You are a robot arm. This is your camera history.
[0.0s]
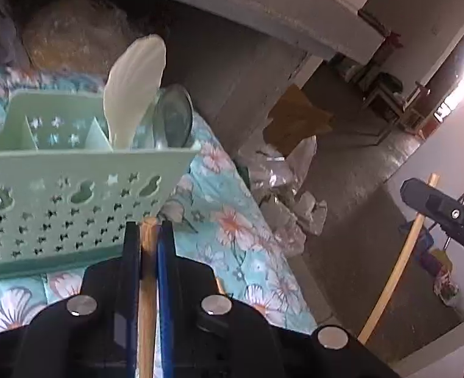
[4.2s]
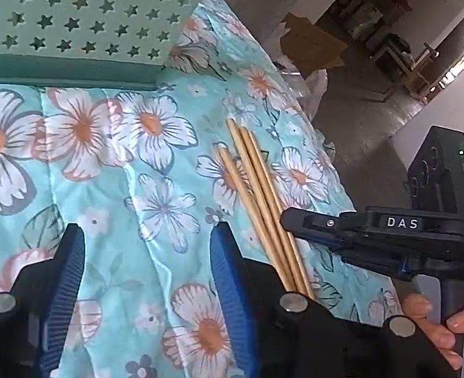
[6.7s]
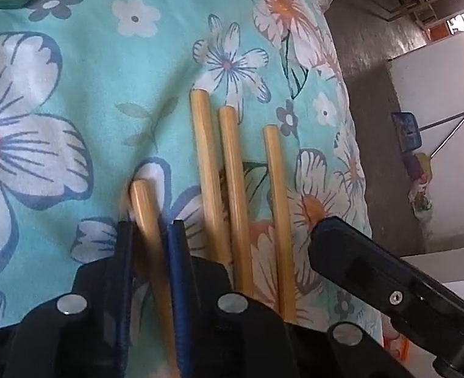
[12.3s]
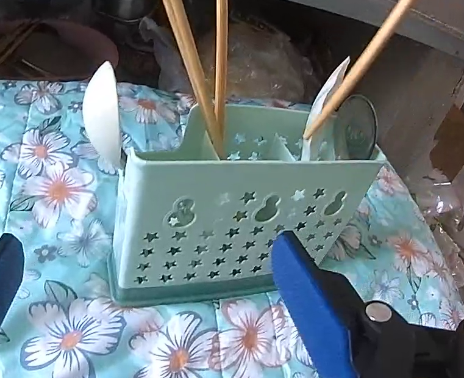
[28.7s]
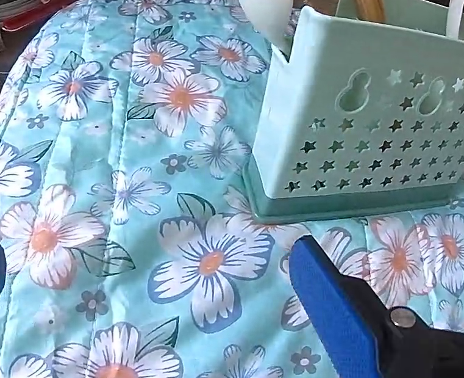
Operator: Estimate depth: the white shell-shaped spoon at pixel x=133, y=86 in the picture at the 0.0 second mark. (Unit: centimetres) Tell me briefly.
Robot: 25.8 cm, roughly.
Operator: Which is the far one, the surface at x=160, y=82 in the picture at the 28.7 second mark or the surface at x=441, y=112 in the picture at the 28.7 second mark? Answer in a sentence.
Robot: The surface at x=160, y=82 in the picture at the 28.7 second mark is further.
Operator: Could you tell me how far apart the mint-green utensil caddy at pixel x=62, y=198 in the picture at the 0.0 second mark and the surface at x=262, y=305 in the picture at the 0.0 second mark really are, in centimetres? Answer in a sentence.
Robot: I'd say 26.8 cm.
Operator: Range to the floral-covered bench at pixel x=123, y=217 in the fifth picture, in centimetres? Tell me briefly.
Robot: 22.0 cm, roughly.
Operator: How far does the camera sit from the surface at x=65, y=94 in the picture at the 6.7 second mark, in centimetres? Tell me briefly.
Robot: Estimated at 9.4 cm.
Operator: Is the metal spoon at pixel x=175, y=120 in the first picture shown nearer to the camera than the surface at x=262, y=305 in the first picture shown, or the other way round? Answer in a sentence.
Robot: The metal spoon at pixel x=175, y=120 in the first picture shown is nearer the lens.
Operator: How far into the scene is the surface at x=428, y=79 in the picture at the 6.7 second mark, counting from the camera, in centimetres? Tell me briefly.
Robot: Around 217.4 cm.
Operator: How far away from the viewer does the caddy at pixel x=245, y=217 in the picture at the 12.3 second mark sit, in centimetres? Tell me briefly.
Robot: About 24.7 cm.
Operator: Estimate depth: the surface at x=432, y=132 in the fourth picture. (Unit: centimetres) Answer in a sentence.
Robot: The surface at x=432, y=132 in the fourth picture sits about 65.4 cm away.
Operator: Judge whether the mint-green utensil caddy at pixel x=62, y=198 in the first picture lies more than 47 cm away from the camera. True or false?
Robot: False.
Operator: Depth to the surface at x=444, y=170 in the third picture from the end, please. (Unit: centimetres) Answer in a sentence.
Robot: It's 212.0 cm away.
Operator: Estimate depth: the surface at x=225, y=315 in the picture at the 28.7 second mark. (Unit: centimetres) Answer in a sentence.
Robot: I'd say 20.6 cm.
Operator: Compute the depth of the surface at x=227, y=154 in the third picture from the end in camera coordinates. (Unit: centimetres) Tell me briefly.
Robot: 14.3 cm from the camera.
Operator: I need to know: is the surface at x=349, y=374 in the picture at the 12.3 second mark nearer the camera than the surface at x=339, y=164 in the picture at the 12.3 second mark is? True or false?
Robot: True.
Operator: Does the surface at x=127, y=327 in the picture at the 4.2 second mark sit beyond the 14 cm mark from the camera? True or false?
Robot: True.
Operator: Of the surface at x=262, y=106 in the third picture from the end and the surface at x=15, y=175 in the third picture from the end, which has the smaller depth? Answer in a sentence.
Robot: The surface at x=15, y=175 in the third picture from the end sits closer.
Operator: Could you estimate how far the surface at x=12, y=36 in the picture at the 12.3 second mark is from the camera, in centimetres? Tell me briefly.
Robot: Roughly 51.1 cm from the viewpoint.
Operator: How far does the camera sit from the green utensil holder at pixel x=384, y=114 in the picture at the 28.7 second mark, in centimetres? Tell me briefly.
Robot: 19.9 cm or so.
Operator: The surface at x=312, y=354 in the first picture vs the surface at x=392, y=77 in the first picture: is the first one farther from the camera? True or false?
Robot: False.
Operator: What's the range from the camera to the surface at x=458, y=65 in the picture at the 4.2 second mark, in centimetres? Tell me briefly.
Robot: 395.4 cm.
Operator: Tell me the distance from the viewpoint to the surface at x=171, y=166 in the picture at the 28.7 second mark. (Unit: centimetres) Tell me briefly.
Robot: Depth: 25.3 cm.
